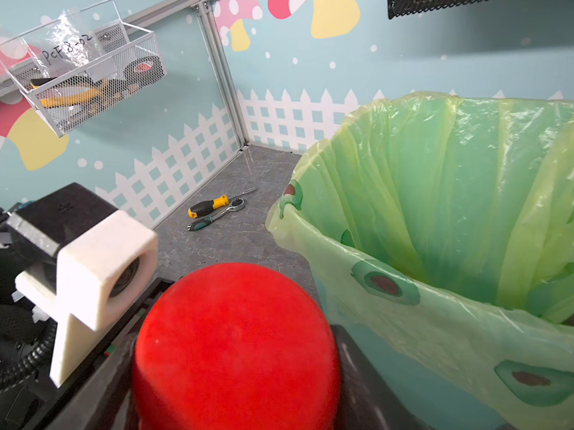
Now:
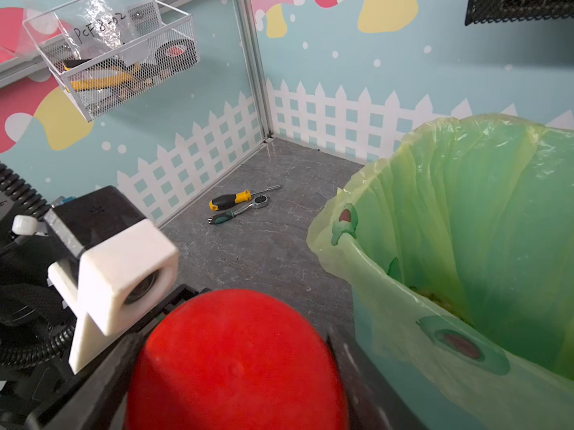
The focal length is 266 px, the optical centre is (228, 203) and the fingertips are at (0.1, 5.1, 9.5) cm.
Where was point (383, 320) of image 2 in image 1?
[331, 283]
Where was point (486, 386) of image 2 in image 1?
[413, 323]
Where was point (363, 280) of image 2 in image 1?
[309, 247]
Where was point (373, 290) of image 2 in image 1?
[317, 254]
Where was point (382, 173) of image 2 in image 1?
[324, 152]
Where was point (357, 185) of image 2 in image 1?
[302, 164]
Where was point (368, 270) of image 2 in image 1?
[309, 235]
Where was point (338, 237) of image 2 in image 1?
[283, 209]
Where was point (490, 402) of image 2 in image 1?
[420, 339]
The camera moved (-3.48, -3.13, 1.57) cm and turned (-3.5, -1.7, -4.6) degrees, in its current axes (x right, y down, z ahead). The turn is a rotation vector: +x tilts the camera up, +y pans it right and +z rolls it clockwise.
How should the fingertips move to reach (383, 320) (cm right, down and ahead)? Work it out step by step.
Match in image 1: (331, 283)
Lens distortion: small
Without the rotation = (331, 283) rotated by (3.5, 1.7, 4.6) degrees = (332, 275)
Disparity in x = 332 - 383 = -51 px
Pixels from centre = 332 - 228 = 104 px
Depth = (focal length * move right - pixels from centre * move ahead) / disparity = (266 * (-3.48) - 104 * 1.57) / (-51) = (-925.68 - 163.28) / (-51) = -1088.96 / (-51) = 21.4 cm
Right of the camera: about 12.5 cm
Down from the camera: about 8.8 cm
From the fingertips = (right, down, depth) - fingertips = (12.5, 8.8, 21.4) - (0.1, 5.1, 9.5) = (12.4, 3.7, 11.9) cm
Between the fingers? no
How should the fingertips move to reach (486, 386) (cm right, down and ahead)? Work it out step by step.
Match in image 1: (413, 323)
Lens distortion: small
Without the rotation = (413, 323) rotated by (3.5, 1.7, 4.6) degrees = (410, 321)
Disparity in x = 410 - 486 = -76 px
Pixels from centre = 410 - 228 = 182 px
Depth = (focal length * move right - pixels from centre * move ahead) / disparity = (266 * (-3.48) - 182 * 1.57) / (-76) = (-925.68 - 285.74) / (-76) = -1211.42 / (-76) = 15.9 cm
Right of the camera: about 15.5 cm
Down from the camera: about 10.2 cm
From the fingertips = (right, down, depth) - fingertips = (15.5, 10.2, 15.9) - (0.1, 5.1, 9.5) = (15.4, 5.1, 6.4) cm
Between the fingers? no
